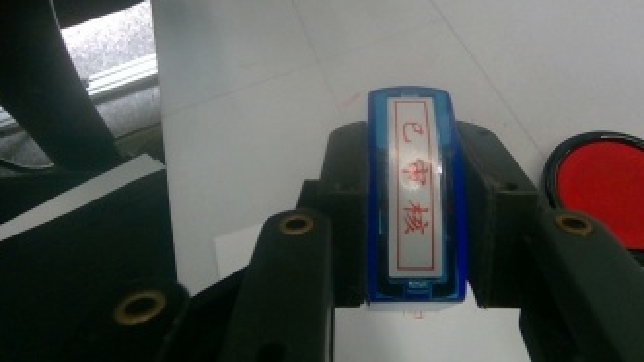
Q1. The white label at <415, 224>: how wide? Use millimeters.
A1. About 10 millimetres.

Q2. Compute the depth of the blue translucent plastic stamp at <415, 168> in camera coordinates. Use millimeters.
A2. About 89 millimetres.

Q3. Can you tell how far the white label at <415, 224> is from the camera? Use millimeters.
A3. About 85 millimetres.

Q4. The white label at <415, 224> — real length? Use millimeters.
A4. About 39 millimetres.

